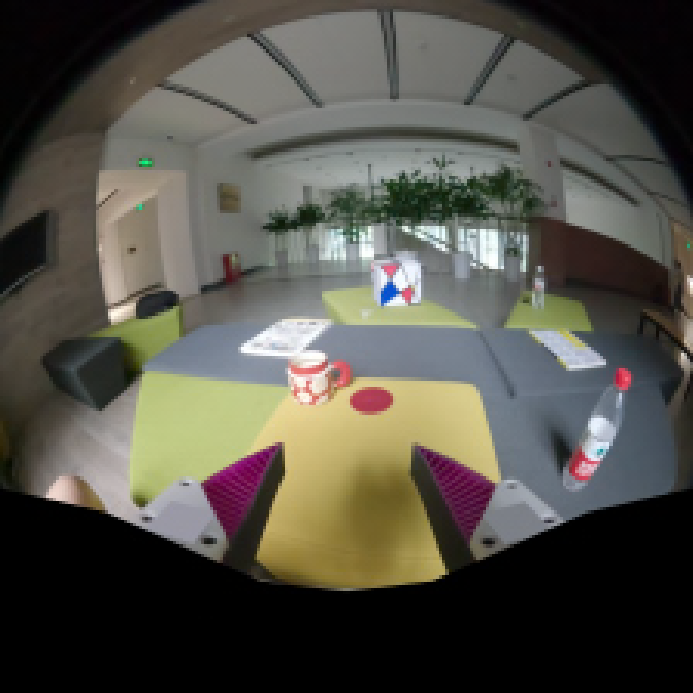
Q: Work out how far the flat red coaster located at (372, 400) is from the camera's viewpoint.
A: 1.8ft
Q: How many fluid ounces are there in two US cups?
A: There are 16 US fluid ounces in two US cups.
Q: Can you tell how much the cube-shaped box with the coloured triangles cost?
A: No, I can't tell its price from the photo.
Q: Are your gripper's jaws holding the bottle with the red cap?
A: No, they aren't.
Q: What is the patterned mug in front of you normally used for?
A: It is normally used for drinking beverages such as coffee or tea.
